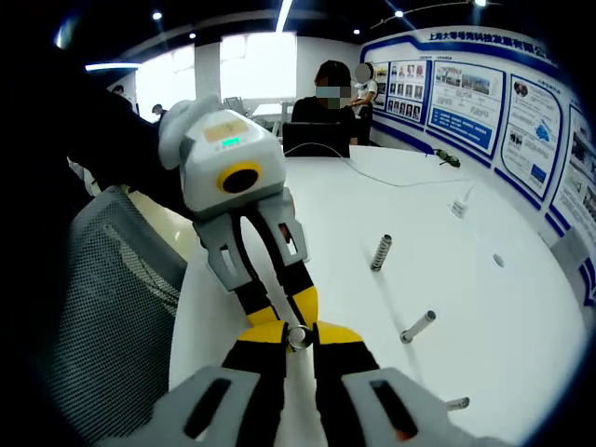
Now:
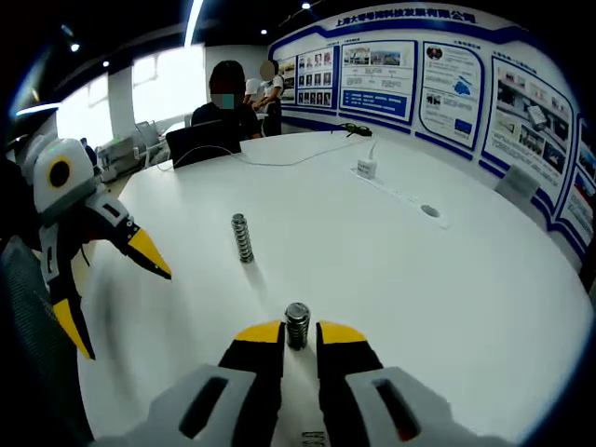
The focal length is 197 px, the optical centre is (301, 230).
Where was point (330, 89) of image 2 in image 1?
[420, 104]
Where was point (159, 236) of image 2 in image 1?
hidden
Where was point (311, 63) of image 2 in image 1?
[403, 73]
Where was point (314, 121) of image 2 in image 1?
[401, 132]
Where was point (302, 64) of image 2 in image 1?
[394, 72]
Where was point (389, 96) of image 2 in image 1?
[476, 124]
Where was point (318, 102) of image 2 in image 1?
[407, 114]
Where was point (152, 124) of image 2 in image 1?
[240, 100]
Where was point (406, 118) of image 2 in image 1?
[488, 151]
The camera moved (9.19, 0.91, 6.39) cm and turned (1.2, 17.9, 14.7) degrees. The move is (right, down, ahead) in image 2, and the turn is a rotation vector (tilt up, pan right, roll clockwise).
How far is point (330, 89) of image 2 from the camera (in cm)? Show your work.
Match in image 1: (420, 104)
Lens distortion: too large to triangulate
Depth by eye ≈ 238.4 cm
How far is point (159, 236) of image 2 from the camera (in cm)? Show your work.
Match in image 1: hidden, so can't triangulate
Depth by eye ≈ 24.3 cm
